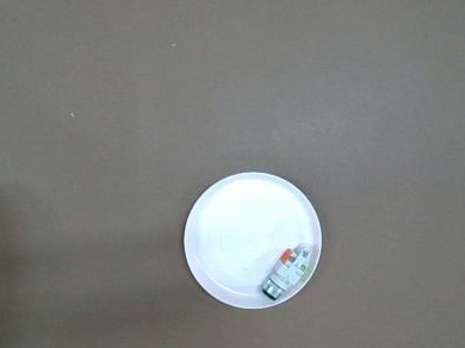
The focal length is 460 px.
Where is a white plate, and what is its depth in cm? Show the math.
Position in the image: (228, 236)
Edge pixels: (184, 240), (322, 240)
Apparent span = 322 - 184 = 138 px
True span ≈ 18.7 cm
Distance from the camera = focal length × true span / apparent span = 460 × 18.7 / 138 = 62.3 cm
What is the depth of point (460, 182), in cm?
63.9
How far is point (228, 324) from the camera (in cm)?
64.2
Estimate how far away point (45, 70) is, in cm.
62.2
